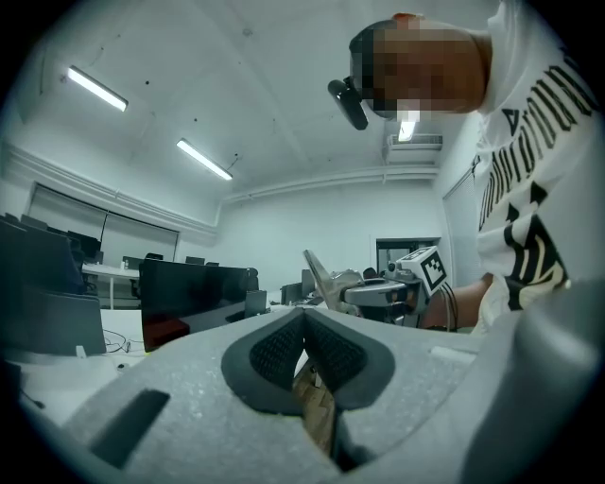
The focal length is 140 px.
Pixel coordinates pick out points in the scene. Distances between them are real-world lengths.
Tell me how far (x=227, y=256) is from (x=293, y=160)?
293.2 centimetres

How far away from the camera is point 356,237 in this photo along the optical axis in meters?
2.561

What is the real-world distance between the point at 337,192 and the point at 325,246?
3.876 feet

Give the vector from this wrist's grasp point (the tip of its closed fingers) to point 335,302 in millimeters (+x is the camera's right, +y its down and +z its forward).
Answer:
(44, 48, 111)

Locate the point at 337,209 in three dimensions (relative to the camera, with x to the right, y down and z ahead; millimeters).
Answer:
(684, -626, 2817)

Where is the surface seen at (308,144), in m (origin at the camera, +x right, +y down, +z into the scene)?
(0.104, -1.836, 2.429)

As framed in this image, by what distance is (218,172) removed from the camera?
2.380 metres

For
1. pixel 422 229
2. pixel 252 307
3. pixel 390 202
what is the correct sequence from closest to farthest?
pixel 252 307
pixel 422 229
pixel 390 202

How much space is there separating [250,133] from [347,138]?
1.762 meters

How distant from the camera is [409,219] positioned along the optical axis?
7.494ft

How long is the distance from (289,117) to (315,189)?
1549 millimetres

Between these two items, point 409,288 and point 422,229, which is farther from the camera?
point 422,229

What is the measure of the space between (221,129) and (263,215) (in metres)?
2.062

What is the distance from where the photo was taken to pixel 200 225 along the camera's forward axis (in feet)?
10.636

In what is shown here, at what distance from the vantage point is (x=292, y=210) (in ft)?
10.390

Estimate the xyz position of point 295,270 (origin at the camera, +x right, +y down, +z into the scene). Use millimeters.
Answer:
(-157, 621, 2842)

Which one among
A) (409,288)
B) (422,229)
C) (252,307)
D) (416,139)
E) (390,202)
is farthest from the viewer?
(390,202)

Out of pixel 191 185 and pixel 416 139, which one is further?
pixel 191 185

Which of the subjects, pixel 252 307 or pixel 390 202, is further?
pixel 390 202

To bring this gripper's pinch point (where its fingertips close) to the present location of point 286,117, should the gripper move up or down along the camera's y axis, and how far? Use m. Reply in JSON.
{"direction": "up", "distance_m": 2.041}

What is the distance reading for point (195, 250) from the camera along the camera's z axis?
3375 millimetres

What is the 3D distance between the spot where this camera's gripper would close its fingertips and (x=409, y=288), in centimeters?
19.0

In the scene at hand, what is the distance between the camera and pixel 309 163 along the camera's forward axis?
2.919 metres

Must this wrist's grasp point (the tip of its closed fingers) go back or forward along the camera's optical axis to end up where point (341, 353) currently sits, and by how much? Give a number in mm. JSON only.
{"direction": "back", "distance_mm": 40}

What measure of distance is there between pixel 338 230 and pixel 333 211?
16.61 inches

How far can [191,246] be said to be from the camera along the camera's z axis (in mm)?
3280

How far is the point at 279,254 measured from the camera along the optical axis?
9.969 ft
